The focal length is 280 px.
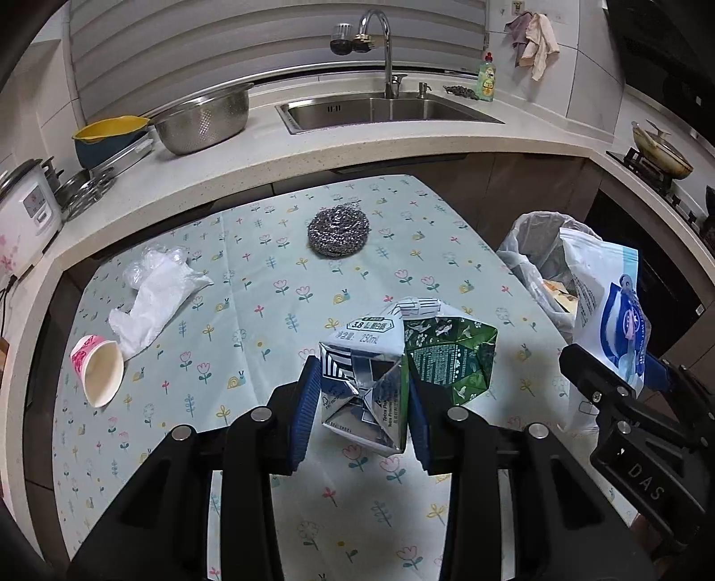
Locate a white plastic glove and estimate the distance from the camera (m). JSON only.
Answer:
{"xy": [156, 294], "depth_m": 0.279}

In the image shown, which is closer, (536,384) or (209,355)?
(536,384)

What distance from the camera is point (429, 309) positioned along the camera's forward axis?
0.151m

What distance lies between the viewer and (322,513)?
154mm

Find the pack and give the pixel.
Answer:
(616, 330)

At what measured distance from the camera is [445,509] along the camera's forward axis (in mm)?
151

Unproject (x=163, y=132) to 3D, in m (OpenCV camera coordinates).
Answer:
(-0.433, -0.351, 0.420)

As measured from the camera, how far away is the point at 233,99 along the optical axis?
447 mm

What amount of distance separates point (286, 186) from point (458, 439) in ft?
1.539

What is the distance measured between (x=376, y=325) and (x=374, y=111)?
0.936 meters

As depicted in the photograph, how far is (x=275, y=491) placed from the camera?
16.5 centimetres

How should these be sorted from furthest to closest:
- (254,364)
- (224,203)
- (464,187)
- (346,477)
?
(464,187), (224,203), (254,364), (346,477)

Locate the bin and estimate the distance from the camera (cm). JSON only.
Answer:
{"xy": [531, 250], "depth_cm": 44.6}

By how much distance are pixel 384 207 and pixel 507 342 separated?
0.849 ft

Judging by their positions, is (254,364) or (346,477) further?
(254,364)

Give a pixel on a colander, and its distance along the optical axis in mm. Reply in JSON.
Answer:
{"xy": [201, 119], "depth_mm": 426}

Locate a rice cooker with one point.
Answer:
[27, 214]

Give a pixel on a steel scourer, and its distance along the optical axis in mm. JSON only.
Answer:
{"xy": [338, 231], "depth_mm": 311}

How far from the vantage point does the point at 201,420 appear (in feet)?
0.662

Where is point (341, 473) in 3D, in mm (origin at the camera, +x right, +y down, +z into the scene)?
(-13, 139, 176)

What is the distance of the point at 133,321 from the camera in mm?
257

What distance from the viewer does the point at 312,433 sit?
0.649 feet

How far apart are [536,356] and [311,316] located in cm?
23.3
